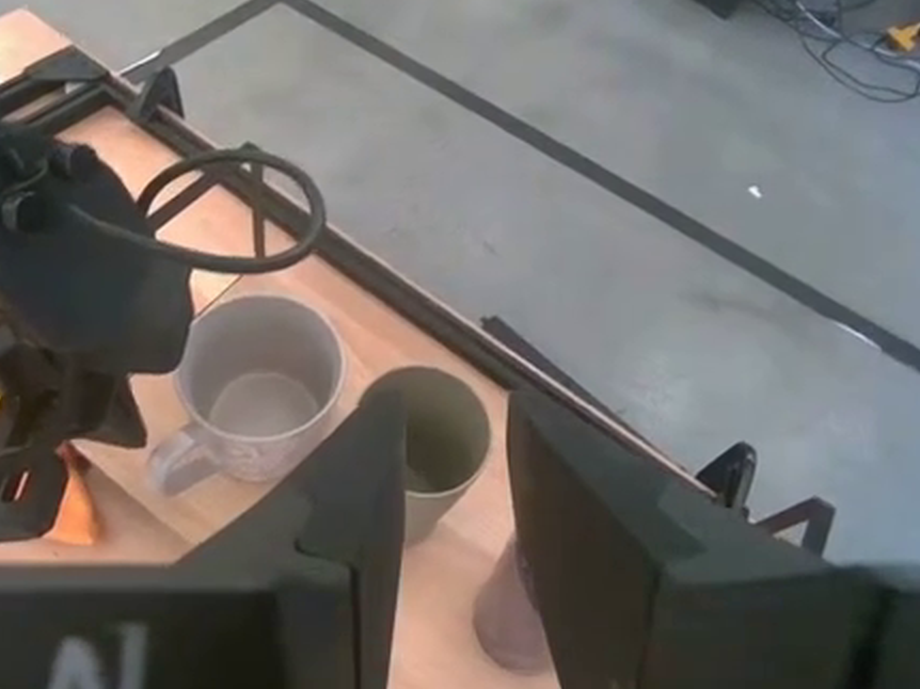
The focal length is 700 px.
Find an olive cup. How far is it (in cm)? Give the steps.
Location: (432, 436)
Opposite edges: (413, 367), (454, 504)
Size in pixels = sqrt((454 - 413)^2 + (504 - 367)^2) = 143 px
Physical size: about 7.7 cm
Depth = focal length * physical size / size in pixels = 700 * 7.7 / 143 = 37.7 cm
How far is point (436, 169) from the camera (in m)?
2.037
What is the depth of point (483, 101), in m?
2.260
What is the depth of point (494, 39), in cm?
247.8
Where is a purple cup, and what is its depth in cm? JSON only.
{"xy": [509, 615], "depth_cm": 40.3}
